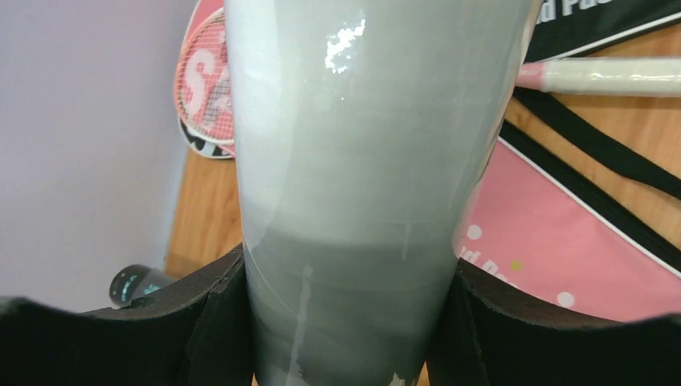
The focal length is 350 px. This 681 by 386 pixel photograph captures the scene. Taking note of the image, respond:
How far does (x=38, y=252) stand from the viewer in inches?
18.72

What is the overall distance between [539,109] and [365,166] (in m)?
0.28

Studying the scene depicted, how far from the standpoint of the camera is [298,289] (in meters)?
0.08

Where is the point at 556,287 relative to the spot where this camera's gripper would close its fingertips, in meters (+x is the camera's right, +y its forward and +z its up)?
(0.151, 0.096, -0.047)

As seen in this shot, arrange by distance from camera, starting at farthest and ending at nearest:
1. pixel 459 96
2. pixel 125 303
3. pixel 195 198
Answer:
pixel 195 198 → pixel 125 303 → pixel 459 96

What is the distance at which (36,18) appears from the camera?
427 mm

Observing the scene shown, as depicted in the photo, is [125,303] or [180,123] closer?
[125,303]

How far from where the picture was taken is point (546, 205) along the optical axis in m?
0.26

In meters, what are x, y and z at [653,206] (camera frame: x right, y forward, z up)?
(0.214, 0.239, -0.007)

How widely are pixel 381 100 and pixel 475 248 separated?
0.796 ft

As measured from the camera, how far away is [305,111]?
0.06 meters

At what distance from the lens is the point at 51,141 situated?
0.46 metres

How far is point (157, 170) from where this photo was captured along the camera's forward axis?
0.58 meters

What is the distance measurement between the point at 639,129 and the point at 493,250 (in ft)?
0.44

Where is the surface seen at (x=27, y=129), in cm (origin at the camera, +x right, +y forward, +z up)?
(-41.1, 44.2, 8.6)

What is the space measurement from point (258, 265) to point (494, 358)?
0.06 metres

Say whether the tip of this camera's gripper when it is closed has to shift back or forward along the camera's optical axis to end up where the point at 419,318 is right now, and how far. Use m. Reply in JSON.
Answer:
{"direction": "back", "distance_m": 0.060}

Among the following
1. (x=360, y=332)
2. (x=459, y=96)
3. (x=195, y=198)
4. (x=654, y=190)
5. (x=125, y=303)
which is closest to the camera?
(x=459, y=96)

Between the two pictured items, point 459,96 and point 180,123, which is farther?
point 180,123

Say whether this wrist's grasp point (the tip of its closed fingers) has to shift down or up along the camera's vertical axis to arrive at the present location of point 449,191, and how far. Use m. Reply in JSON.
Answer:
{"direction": "up", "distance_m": 0.018}

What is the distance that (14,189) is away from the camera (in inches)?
17.47

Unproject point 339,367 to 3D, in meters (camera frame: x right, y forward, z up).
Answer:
(-0.002, 0.088, -0.044)

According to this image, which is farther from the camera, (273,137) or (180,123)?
(180,123)

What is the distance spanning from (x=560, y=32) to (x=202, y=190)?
1.633 ft

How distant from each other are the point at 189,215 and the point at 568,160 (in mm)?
524

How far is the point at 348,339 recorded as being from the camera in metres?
0.08

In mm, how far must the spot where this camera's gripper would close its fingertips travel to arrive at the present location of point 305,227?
79
